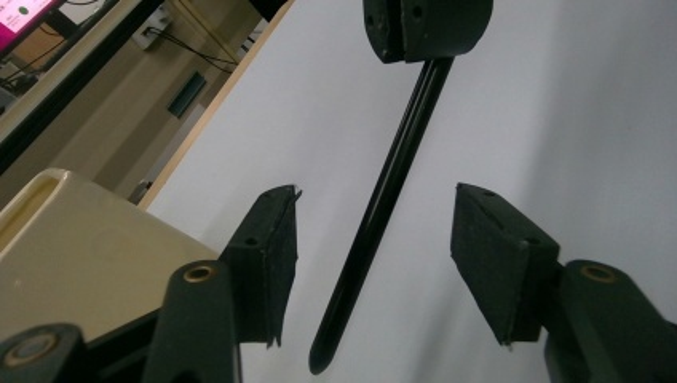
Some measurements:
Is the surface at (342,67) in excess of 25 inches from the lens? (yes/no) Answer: no
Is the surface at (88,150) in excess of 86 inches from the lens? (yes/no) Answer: no
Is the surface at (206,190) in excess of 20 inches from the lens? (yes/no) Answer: no
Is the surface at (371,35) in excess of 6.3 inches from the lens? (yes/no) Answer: no
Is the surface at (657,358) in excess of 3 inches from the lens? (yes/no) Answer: no
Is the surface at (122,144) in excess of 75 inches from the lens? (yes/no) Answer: no
